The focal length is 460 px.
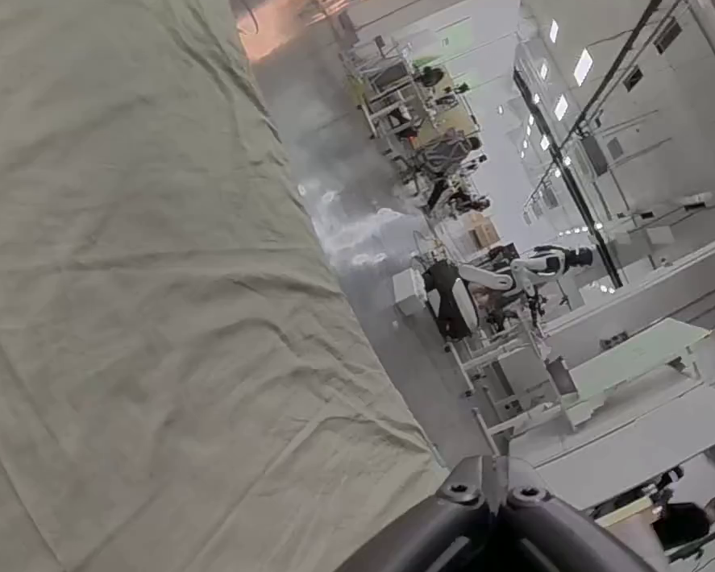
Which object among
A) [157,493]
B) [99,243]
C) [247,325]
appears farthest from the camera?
[247,325]

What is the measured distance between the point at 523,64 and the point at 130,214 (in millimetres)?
7868

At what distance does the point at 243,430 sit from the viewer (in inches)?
21.05

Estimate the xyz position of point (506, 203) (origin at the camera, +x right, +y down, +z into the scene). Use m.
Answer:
(2.435, -1.382, 7.208)

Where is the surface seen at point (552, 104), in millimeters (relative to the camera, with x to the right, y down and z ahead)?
(3150, -3106, 6794)

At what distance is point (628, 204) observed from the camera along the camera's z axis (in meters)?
6.520

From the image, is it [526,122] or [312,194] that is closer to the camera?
[312,194]

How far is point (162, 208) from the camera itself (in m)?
0.541

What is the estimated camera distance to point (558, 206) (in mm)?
7033

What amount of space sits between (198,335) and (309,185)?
243.1 cm

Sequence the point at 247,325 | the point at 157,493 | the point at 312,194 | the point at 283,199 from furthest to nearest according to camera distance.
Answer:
the point at 312,194
the point at 283,199
the point at 247,325
the point at 157,493

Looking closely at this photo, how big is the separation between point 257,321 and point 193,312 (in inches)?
5.81

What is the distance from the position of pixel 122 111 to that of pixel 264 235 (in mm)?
347

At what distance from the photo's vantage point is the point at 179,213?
0.574 meters

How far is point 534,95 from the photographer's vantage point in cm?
685.8

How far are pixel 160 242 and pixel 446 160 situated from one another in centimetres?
634.6

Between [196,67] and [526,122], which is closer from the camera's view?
[196,67]

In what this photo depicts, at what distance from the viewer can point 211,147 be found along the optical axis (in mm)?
705

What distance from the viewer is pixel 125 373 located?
40.1cm

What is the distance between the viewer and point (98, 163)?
446 mm

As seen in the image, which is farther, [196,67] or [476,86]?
[476,86]

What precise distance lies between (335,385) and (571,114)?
24.442 ft

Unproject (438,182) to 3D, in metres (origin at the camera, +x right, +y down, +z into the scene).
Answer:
(1.129, -1.484, 6.372)
